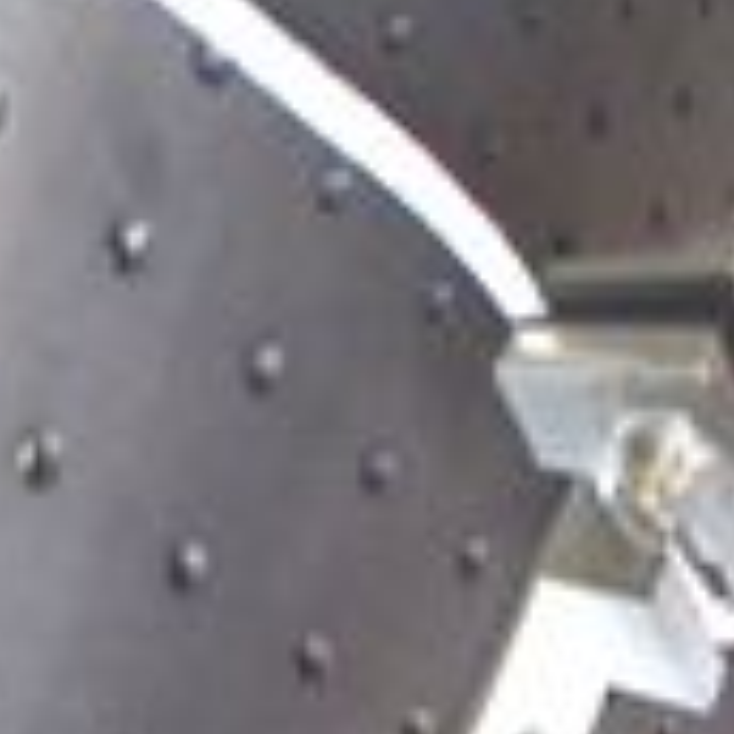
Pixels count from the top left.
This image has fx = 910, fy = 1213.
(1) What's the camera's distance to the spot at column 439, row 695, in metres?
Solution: 0.156 metres
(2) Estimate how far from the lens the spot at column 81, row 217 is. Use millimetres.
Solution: 117 millimetres
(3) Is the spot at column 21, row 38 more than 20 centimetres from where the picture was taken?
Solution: nope
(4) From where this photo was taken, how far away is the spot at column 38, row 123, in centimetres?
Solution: 11.3 centimetres
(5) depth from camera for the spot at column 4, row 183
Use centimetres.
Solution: 11.0 centimetres
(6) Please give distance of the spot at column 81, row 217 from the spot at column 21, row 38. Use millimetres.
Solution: 20 millimetres
